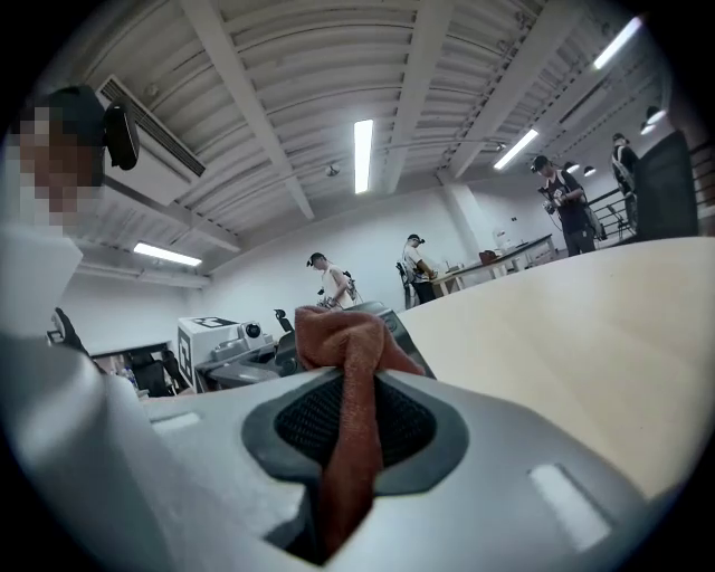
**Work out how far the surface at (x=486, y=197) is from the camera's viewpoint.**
3.27 metres

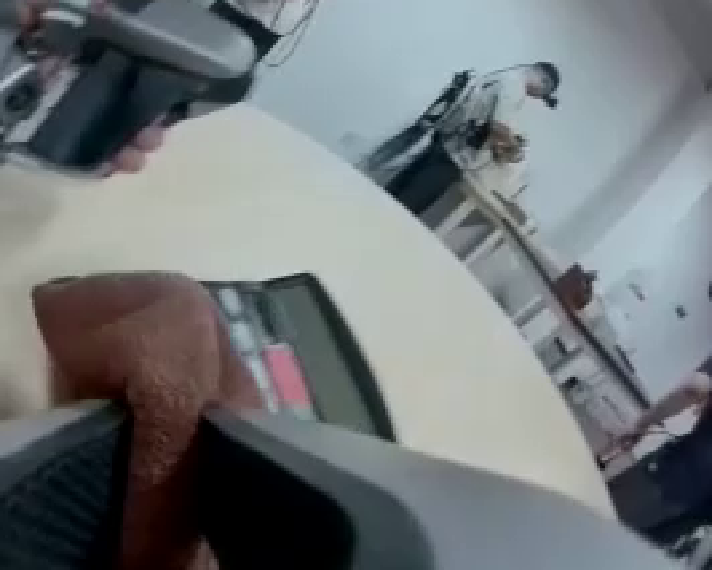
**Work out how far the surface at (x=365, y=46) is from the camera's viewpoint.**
2.73 metres

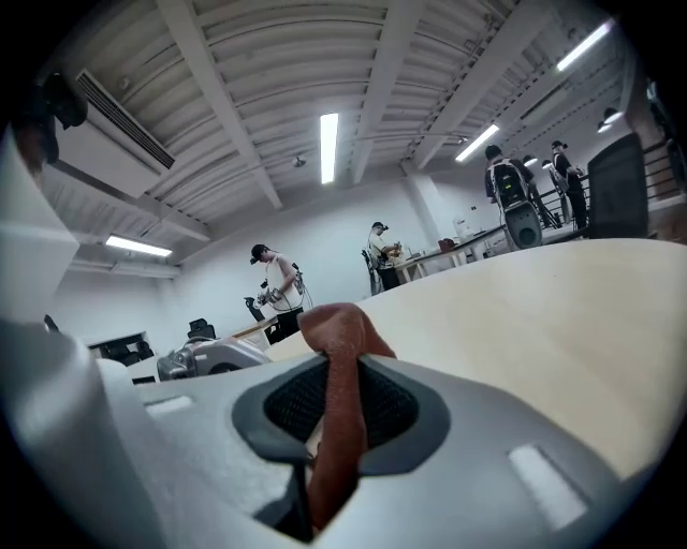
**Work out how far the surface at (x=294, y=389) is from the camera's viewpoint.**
0.08 metres

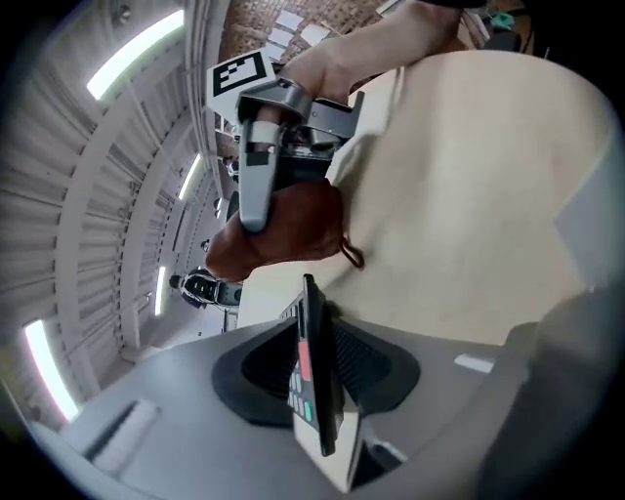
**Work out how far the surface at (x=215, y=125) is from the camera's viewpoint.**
2.60 metres

